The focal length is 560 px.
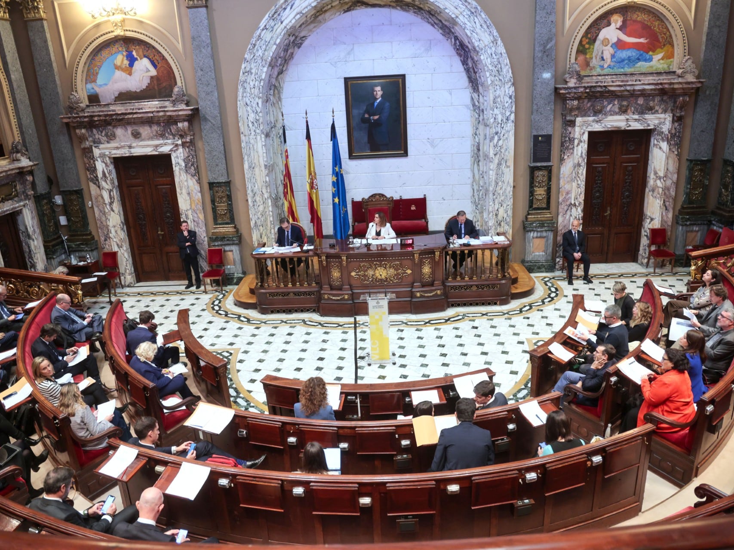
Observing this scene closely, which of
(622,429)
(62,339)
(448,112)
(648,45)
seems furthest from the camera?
(448,112)

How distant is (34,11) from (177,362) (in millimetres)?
7448

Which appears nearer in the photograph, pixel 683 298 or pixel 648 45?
pixel 683 298

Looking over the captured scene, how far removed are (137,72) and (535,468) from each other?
10.1 m

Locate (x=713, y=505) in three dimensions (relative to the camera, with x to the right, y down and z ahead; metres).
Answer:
(1.67, 1.11, 2.68)

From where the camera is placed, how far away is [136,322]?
24.8ft

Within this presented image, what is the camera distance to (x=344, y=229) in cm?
1137

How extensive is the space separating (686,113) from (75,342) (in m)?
11.1

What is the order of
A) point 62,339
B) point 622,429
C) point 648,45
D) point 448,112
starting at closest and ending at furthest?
point 622,429, point 62,339, point 648,45, point 448,112

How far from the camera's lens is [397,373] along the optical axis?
7525 millimetres

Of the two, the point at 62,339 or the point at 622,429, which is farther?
the point at 62,339

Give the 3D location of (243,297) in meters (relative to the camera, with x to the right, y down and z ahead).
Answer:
(-2.28, 0.41, 10.27)

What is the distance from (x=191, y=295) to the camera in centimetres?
1101

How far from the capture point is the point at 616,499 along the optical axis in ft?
14.5

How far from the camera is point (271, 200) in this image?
1116 cm

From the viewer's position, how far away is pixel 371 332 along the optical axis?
298 inches

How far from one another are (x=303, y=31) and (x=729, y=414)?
9.60 meters

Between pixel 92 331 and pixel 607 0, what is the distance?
33.2 feet

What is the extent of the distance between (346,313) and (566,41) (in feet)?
20.7

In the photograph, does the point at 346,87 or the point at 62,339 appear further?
the point at 346,87

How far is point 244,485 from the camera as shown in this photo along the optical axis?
3.99 meters

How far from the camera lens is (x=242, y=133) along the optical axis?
34.8 feet

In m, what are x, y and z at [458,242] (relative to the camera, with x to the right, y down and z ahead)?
(1.59, -0.56, 9.68)
